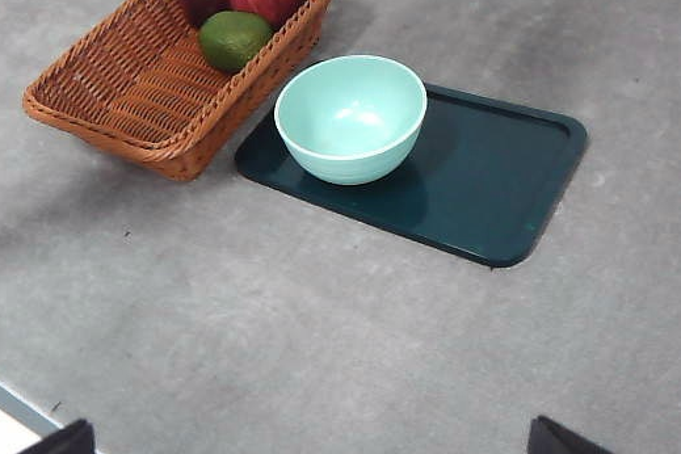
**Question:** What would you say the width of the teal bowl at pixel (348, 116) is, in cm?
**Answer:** 11.5 cm.

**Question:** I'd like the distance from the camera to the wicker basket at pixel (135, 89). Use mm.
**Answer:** 596 mm.

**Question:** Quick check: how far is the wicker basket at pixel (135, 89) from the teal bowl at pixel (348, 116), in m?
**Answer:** 0.230 m.

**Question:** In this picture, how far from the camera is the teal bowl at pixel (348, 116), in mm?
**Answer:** 513 mm.

